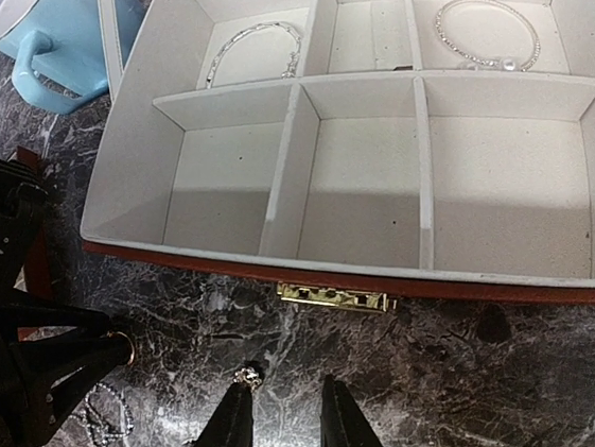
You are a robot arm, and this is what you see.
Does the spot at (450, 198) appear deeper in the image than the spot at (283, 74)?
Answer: nope
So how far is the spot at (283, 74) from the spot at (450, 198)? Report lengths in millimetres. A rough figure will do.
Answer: 109
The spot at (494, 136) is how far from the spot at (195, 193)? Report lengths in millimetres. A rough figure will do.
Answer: 157
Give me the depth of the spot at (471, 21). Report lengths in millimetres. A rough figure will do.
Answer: 164
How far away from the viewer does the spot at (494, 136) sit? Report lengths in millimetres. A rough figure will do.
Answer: 151
